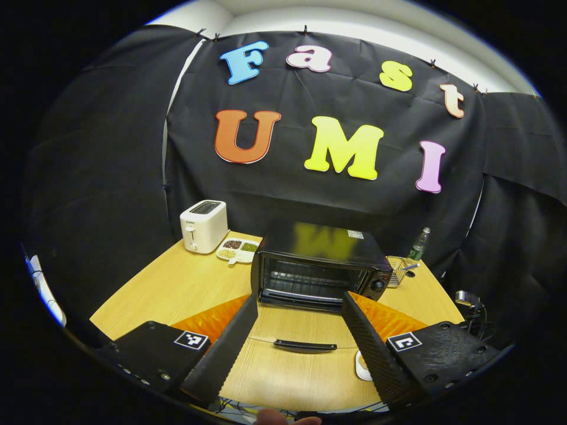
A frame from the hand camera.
1. distance from camera to the point at (370, 91)?
About 25.7 inches.
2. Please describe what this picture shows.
A fisheye view shows a two-fingered gripper before a wooden table holding a black toaster oven, a white toaster, a divided dish and a bottle, with colourful letters reading "Fast UMI" on a black curtain behind.
3. Of the point at (351, 173) and the point at (289, 268), which has the smaller depth?
The point at (289, 268), I think.
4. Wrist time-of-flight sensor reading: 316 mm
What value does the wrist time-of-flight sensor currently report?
It reports 316 mm.
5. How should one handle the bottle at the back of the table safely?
Grip it gently around the middle and keep it upright while lifting it.
6. Depth reading at the electric oven at (322, 264)?
It's about 14.7 inches away.
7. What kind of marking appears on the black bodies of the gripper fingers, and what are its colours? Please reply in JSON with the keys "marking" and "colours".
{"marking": "square fiducial marker", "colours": ["black", "white"]}
